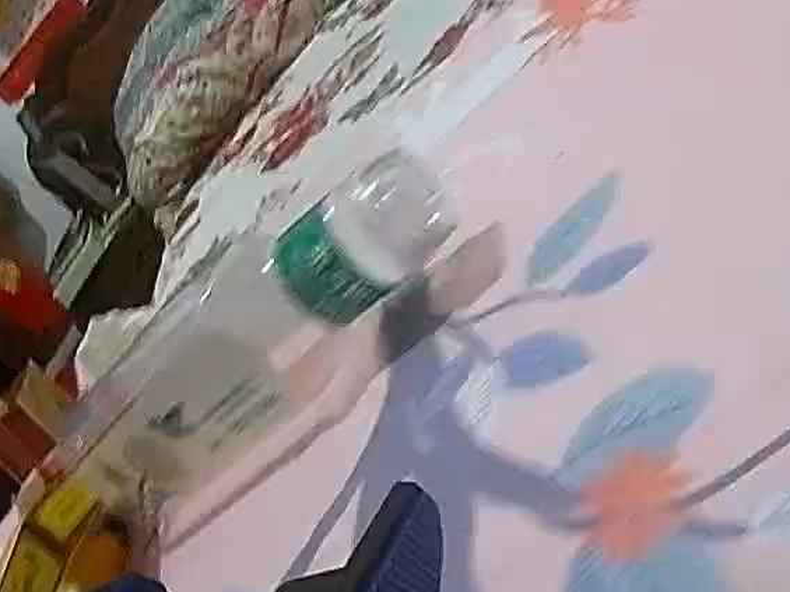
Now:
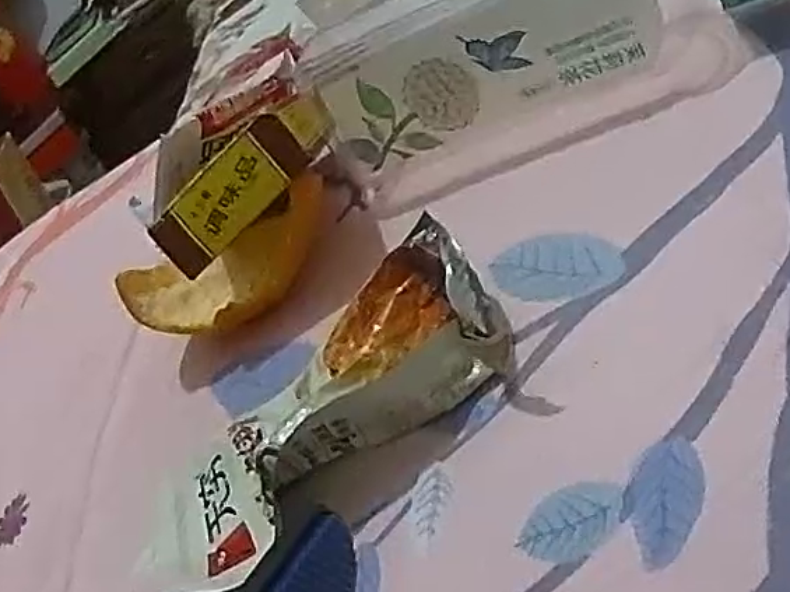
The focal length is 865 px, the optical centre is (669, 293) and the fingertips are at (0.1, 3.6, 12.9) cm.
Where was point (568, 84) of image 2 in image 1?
[236, 435]
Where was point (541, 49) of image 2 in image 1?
[201, 415]
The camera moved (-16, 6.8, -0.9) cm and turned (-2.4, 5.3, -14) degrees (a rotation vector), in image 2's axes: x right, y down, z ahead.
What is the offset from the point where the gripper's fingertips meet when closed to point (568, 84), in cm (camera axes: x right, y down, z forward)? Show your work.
Same point in image 1: (236, 435)
Lens distortion: too large to triangulate
Depth ≈ 28.4 cm
Right of the camera ≈ -3.4 cm
Down from the camera ≈ -7.0 cm
Offset = (right, down, depth) − fingertips = (-3.4, -7.0, 28.4) − (0.1, 3.6, 12.9) = (-3.5, -10.6, 15.5) cm
Is that point where the fingertips would close? no
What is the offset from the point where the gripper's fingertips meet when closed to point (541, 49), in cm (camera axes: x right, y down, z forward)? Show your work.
Same point in image 1: (201, 415)
Lens distortion: too large to triangulate
Depth ≈ 27.6 cm
Right of the camera ≈ -4.2 cm
Down from the camera ≈ -8.0 cm
Offset = (right, down, depth) − fingertips = (-4.2, -8.0, 27.6) − (0.1, 3.6, 12.9) = (-4.3, -11.6, 14.7) cm
Is that point where the fingertips would close? no
